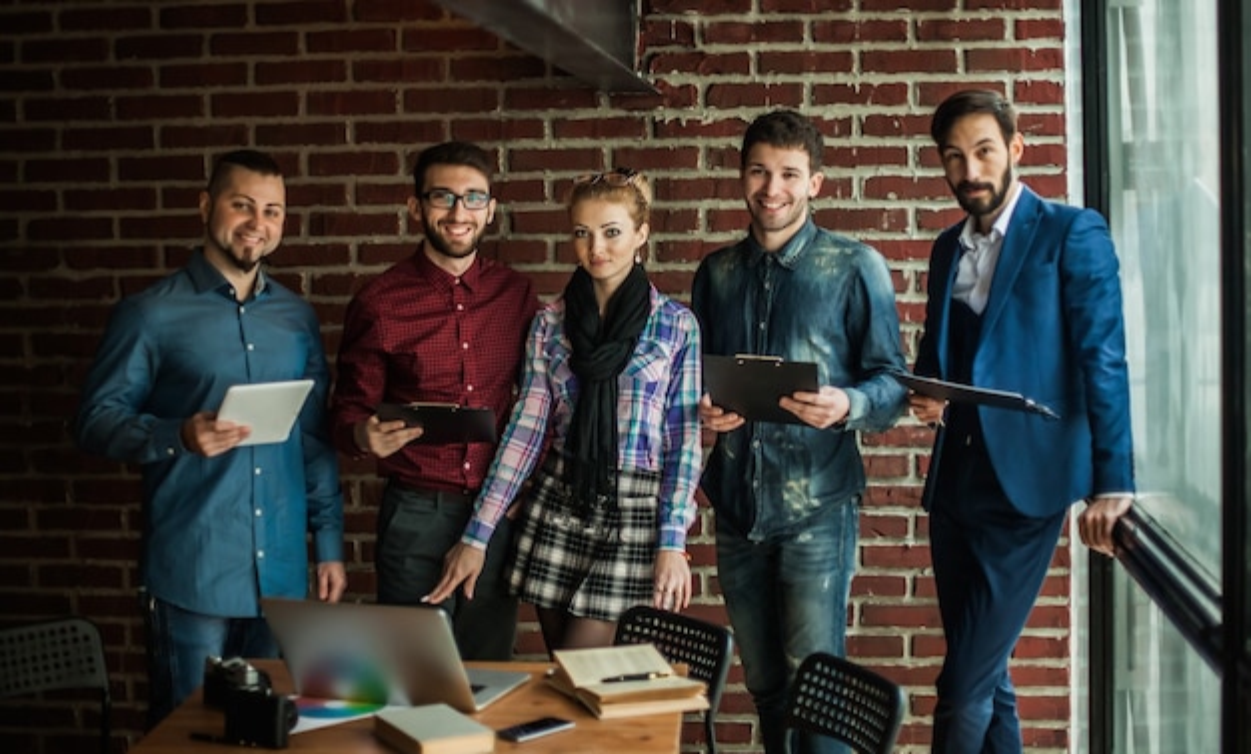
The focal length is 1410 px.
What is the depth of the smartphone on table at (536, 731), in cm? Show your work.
Edges: (499, 738), (569, 720)
Actual size ≈ 11.8 cm
Size in the image = √((569 - 499)² + (738 - 720)²) = 72 px
Depth = focal length × actual size / size in the image = 1410 × 11.8 / 72 = 231.1 cm
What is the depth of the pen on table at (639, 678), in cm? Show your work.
Edges: (600, 681), (668, 674)
Actual size ≈ 12.0 cm
Size in the image = √((668 - 600)² + (681 - 674)²) = 68 px
Depth = focal length × actual size / size in the image = 1410 × 12.0 / 68 = 248.8 cm
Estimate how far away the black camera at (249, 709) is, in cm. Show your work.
Edges: (206, 703), (294, 703)
Actual size ≈ 14.2 cm
Size in the image = 294 - 206 = 88 px
Depth = focal length × actual size / size in the image = 1410 × 14.2 / 88 = 227.5 cm
